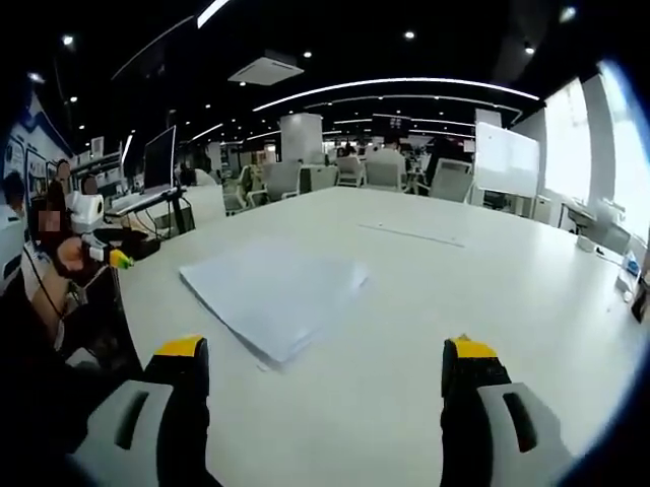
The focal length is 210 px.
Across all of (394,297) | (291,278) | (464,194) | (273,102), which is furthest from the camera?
(273,102)

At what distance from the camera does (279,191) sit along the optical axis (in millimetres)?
2557

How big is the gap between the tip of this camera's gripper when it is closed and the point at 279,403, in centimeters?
10.7

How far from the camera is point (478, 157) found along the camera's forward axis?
1336 mm

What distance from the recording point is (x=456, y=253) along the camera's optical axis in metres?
0.407

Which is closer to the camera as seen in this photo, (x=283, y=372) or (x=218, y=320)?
(x=283, y=372)

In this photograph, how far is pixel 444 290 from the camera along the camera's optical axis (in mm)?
296

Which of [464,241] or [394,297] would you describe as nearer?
[394,297]

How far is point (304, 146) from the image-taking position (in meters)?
5.598

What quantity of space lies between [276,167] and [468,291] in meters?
2.773

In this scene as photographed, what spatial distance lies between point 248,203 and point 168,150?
1.954 metres

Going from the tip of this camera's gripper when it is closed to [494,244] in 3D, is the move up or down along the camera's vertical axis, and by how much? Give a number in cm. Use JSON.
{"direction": "up", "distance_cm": 6.0}

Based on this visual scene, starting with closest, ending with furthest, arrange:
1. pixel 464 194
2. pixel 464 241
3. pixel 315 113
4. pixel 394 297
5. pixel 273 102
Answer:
pixel 394 297 → pixel 464 241 → pixel 464 194 → pixel 273 102 → pixel 315 113

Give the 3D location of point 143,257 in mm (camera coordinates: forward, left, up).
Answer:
(433, 505, -31)

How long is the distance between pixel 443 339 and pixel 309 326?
16.6 centimetres

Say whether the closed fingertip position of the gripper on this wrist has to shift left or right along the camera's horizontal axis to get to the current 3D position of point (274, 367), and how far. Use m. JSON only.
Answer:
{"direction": "left", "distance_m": 0.064}

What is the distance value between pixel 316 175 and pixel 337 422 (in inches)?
150.78

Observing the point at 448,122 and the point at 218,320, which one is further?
the point at 448,122

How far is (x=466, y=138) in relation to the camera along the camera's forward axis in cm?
450.7

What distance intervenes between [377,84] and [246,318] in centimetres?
532.0

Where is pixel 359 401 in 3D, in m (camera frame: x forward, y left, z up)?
(0.155, -0.031, -0.141)

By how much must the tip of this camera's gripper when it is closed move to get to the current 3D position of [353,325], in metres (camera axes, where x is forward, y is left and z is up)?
(0.121, -0.024, -0.042)

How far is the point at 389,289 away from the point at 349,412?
20.0cm

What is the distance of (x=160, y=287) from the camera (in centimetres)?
31.7

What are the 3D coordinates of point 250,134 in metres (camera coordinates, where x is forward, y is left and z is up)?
(4.831, 1.976, 2.942)

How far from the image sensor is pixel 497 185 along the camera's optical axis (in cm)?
139.7

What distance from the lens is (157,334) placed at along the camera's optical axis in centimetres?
21.2
